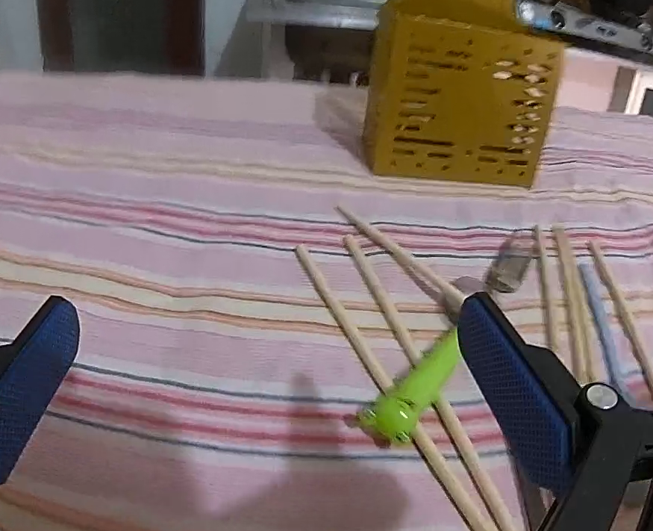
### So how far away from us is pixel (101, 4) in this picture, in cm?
131.2 centimeters

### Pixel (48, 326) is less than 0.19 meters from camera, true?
yes

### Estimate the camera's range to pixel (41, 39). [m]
1.335 meters

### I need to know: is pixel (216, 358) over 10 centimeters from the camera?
yes

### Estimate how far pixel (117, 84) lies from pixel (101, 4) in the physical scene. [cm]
125.9 centimeters

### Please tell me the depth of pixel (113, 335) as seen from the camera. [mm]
207 millimeters

